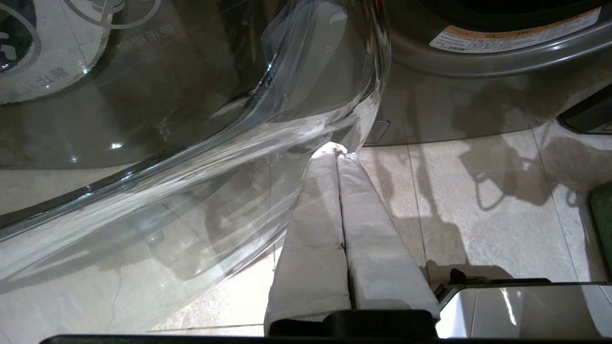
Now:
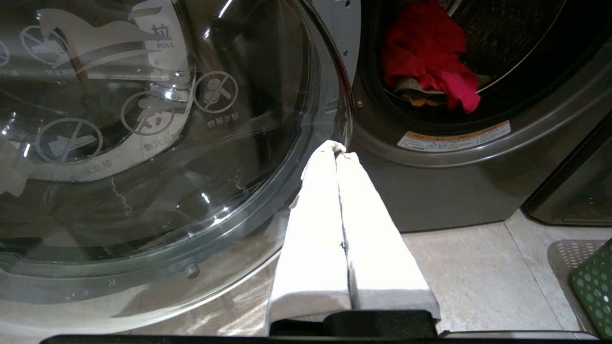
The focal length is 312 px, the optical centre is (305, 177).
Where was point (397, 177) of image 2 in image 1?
[421, 87]
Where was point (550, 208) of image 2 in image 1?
[595, 116]
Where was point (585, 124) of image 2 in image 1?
out of view
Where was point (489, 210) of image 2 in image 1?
[521, 120]
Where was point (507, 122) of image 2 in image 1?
[597, 10]
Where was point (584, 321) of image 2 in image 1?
[591, 238]
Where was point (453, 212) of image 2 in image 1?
[478, 123]
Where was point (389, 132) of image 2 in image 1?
[423, 27]
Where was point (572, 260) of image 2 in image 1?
[597, 173]
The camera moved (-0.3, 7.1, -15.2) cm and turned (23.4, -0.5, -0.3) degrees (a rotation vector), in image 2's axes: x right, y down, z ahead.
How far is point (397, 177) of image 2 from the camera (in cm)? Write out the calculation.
In image 1: (421, 87)
Lens distortion: small
Corrected for the turn = (421, 87) rotated by (-23.4, 0.5, 0.3) degrees = (421, 218)
Parallax in y = 218 - 177 = 41 px
Pixels from centre = 218 - 177 = 41 px
Depth = (focal length × move down - pixels from centre × move ahead) / parallax = (312 × 7.1 - 41 × (-15.2)) / 41 = (2215.2 - (-623.2)) / 41 = 2838.4 / 41 = 69.2 cm
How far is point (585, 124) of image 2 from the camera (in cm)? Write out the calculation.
In image 1: out of view, so can't triangulate
Depth by eye ≈ 63.4 cm
